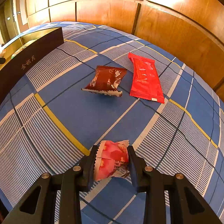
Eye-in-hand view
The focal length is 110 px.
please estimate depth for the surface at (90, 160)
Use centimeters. Close to 8.4 centimeters.
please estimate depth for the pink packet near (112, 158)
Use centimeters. Close to 8.7 centimeters.
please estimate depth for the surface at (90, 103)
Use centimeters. Close to 14.9 centimeters.
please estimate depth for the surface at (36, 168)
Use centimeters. Close to 9.2 centimeters.
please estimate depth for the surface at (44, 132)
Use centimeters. Close to 11.8 centimeters.
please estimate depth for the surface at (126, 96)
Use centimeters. Close to 16.4 centimeters.
